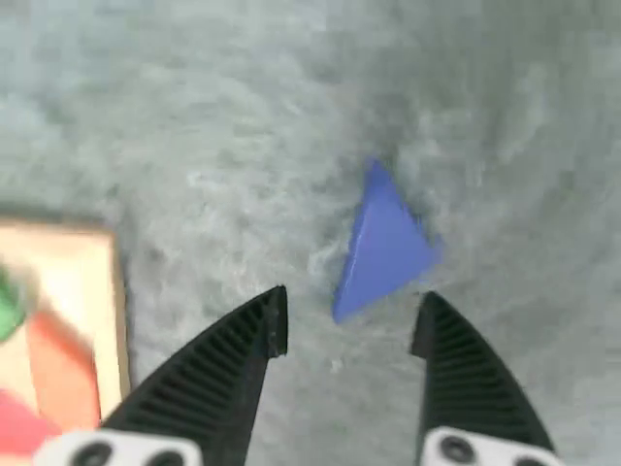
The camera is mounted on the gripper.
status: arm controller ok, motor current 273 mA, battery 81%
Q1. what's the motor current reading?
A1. it's 273 mA

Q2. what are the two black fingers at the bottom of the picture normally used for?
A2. they're normally used for gripping and picking things up.

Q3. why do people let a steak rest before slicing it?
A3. resting helps the meat hold on to its juices so less runs out when you cut it.

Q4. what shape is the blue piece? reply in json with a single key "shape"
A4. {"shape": "triangle"}

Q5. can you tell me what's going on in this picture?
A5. a gripper with two black fingers is open above a mottled grey surface, with a blue triangular piece lying near its tips. at the left edge there's part of a light tan tray or box with red, orange and green pieces in it.

Q6. How far would I have to move to get from the spot at pixel x=405, y=244 to the loose blue triangle at x=386, y=243 in a straight line? Tell me briefly.
A6. About 0.7 cm.

Q7. In this picture, how far from the camera is the loose blue triangle at x=386, y=243? Answer in a sentence.
A7. It's 16.4 cm away.

